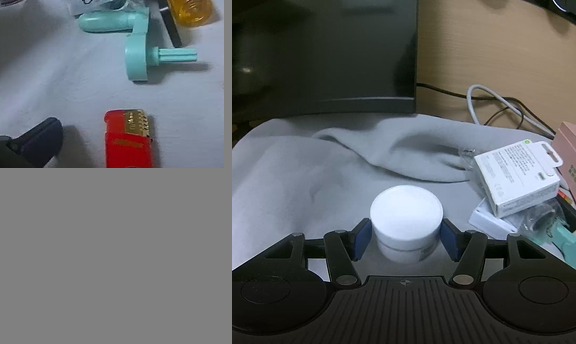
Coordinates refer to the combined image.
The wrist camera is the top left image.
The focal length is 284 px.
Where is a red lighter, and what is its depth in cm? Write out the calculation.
Position in the image: (130, 159)
Endpoints: (104, 157), (152, 153)
Span in the image = √((152 − 104)² + (157 − 153)²) = 48 px
True span ≈ 2.5 cm
Depth = focal length × true span ÷ span in the image = 284 × 2.5 ÷ 48 = 14.8 cm
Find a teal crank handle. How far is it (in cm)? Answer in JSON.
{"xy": [143, 49], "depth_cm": 17.2}
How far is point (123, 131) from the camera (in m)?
0.146
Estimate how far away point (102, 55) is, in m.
0.204
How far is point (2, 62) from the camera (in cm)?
19.8
